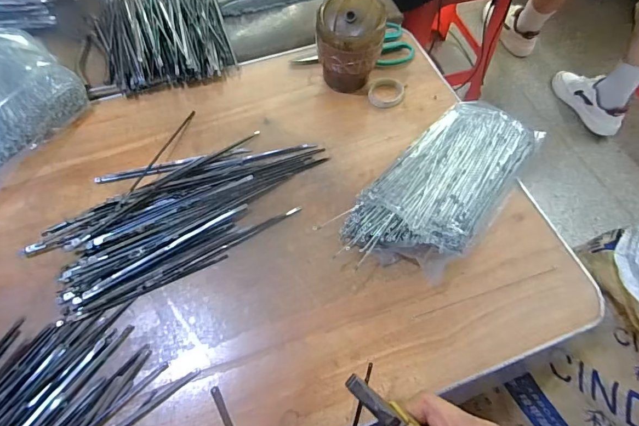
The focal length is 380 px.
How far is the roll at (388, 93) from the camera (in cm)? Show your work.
Edges: (367, 93), (405, 93)
Physical span ≈ 5.2 cm
Apparent span = 405 - 367 = 38 px
Depth = focal length * physical span / apparent span = 380 * 5.2 / 38 = 52.0 cm
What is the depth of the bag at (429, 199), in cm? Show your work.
Edges: (503, 111), (382, 262)
Physical span ≈ 21.7 cm
Apparent span = sqrt((503 - 382)^2 + (262 - 111)^2) = 193 px
Depth = focal length * physical span / apparent span = 380 * 21.7 / 193 = 42.7 cm
